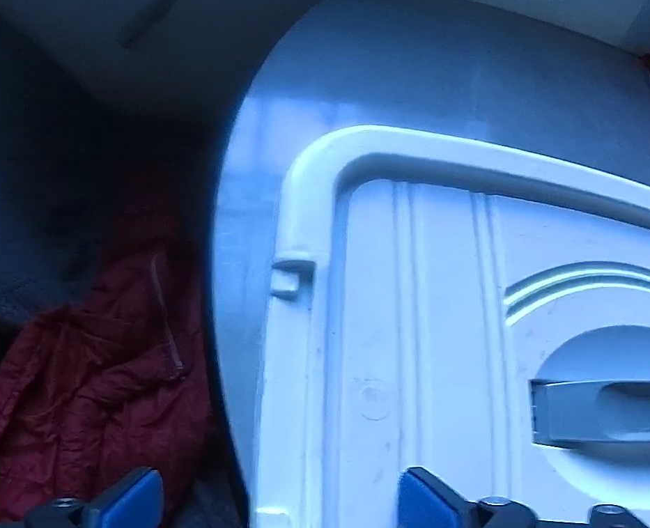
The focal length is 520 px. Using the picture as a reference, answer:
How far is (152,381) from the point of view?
0.566 m

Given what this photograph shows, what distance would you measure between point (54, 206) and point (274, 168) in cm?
37.4

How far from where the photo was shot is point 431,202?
0.218 meters

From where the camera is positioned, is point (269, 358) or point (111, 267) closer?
point (269, 358)

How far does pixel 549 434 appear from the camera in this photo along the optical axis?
180 mm

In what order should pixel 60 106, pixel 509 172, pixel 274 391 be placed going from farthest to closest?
pixel 60 106, pixel 509 172, pixel 274 391

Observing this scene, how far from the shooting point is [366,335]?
0.187 meters

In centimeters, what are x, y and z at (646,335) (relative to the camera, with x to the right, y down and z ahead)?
(14.8, 2.6, 20.6)

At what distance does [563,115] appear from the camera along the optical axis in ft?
1.850

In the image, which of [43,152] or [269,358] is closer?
[269,358]

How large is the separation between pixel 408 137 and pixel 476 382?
0.108 meters

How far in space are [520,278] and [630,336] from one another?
0.197 ft

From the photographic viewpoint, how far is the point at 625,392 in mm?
191

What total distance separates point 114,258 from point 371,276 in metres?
0.519

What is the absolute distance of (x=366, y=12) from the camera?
23.27 inches

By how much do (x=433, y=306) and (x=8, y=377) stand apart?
0.495 m

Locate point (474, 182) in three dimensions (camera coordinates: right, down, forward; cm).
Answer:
(6.6, -3.7, 22.4)

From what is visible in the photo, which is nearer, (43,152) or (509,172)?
(509,172)

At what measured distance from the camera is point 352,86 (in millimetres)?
514

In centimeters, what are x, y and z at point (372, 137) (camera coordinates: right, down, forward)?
(2.1, -5.5, 22.2)

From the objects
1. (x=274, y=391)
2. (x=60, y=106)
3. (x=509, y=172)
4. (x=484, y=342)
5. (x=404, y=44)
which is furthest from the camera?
(x=60, y=106)

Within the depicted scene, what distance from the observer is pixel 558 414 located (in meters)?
0.183

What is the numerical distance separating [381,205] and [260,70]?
0.352m
